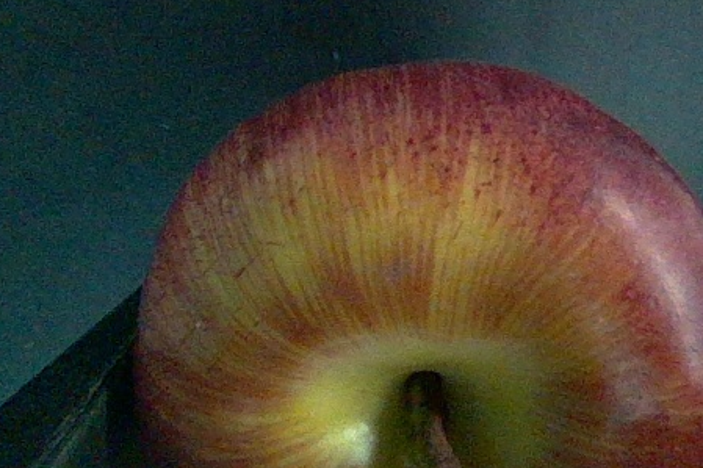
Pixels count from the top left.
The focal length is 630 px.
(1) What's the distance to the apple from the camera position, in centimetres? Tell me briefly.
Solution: Somewhere near 6.1cm.
